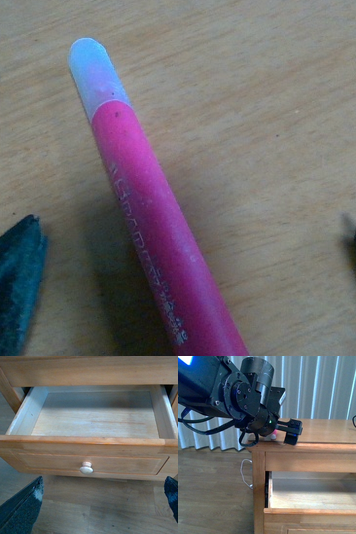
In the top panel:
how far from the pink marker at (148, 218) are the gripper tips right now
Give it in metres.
0.012
